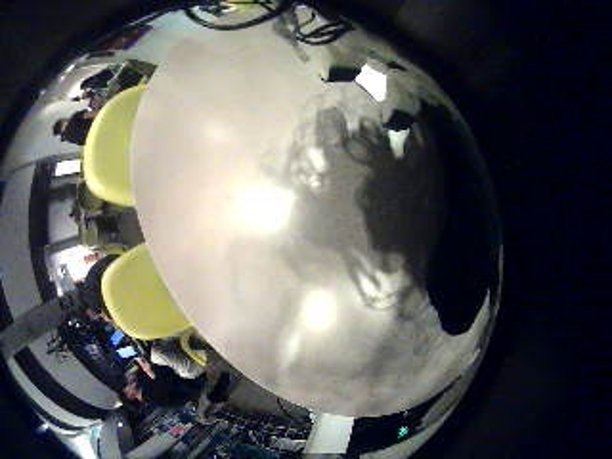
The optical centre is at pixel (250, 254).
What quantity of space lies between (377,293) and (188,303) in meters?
0.192

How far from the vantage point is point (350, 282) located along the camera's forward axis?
7.9 centimetres

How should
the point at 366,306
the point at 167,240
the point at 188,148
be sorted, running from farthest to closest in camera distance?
the point at 167,240 → the point at 188,148 → the point at 366,306

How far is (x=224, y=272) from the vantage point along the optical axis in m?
0.125

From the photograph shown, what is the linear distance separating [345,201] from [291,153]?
0.043 metres

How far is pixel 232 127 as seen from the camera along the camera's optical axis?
8.5cm

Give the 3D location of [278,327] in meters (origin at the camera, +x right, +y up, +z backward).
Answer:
(0.025, -0.064, -0.115)

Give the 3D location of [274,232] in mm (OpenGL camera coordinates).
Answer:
(17, 15, -94)

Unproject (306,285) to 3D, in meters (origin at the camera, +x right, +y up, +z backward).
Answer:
(0.040, -0.022, -0.094)

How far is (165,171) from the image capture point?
0.129 meters

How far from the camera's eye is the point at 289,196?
83mm

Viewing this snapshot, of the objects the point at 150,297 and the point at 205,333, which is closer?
the point at 205,333

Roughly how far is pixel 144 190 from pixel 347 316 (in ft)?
0.852

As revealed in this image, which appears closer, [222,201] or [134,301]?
[222,201]

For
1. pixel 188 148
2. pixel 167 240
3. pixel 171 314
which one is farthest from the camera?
pixel 171 314

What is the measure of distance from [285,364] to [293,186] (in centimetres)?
16.2

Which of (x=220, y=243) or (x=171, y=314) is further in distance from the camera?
(x=171, y=314)

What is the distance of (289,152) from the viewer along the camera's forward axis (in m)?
0.075

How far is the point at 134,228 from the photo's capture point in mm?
1869

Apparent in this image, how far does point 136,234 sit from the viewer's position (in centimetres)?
187.7

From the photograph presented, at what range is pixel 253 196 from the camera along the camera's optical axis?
0.094m

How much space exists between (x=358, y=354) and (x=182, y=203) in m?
0.211

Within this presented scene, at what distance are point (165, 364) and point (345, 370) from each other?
4.239ft
